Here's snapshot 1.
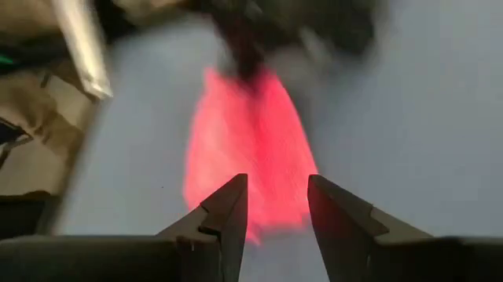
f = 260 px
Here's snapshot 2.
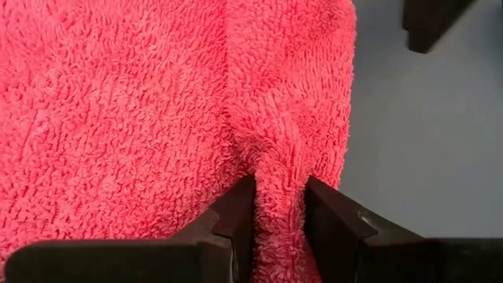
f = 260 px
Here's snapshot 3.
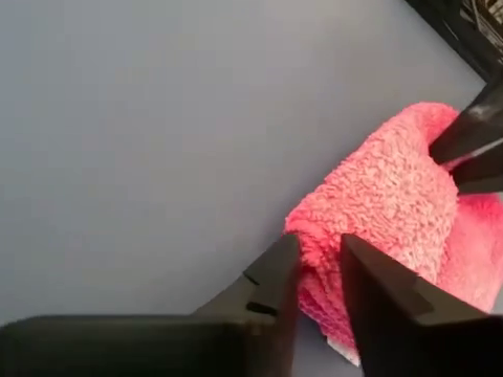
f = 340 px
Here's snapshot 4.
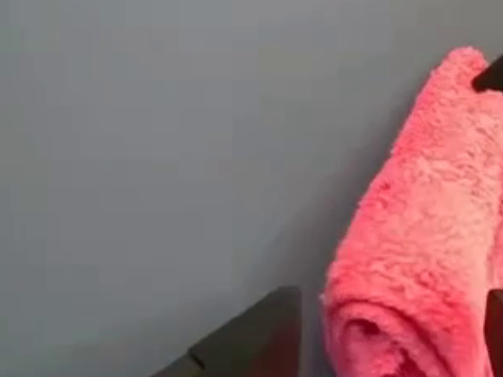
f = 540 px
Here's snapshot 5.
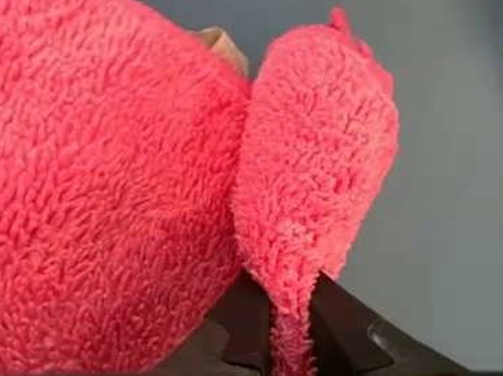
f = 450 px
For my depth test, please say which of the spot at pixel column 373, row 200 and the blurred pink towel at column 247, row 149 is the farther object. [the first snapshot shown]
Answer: The blurred pink towel at column 247, row 149.
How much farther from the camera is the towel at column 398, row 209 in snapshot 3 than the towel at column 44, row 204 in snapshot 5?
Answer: 2.5 centimeters.
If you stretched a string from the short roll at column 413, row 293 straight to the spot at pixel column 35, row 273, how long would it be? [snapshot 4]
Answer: 7.4 centimeters.
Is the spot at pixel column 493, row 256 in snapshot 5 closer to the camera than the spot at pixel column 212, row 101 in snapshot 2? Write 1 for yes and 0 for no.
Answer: 0
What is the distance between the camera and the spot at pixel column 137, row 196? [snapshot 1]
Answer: 20.9 centimeters.
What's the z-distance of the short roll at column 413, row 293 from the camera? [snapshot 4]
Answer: 10.9 centimeters.
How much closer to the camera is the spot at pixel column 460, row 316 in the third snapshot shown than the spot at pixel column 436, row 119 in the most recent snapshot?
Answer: 16.3 centimeters.
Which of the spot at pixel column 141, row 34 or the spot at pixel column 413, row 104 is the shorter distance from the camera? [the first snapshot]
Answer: The spot at pixel column 413, row 104.
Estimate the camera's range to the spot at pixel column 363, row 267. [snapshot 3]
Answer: 7.7 centimeters.
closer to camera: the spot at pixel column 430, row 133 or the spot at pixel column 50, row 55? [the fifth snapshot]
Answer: The spot at pixel column 50, row 55.
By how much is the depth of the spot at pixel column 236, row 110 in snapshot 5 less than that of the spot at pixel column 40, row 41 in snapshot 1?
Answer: 29.4 centimeters.
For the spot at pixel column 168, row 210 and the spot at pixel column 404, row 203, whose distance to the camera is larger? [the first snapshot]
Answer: The spot at pixel column 168, row 210.
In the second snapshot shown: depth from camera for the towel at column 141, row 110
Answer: 10.4 centimeters.
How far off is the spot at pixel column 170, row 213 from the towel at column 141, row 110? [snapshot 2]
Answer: 4.3 centimeters.
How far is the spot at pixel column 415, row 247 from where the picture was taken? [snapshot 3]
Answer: 11.9 centimeters.
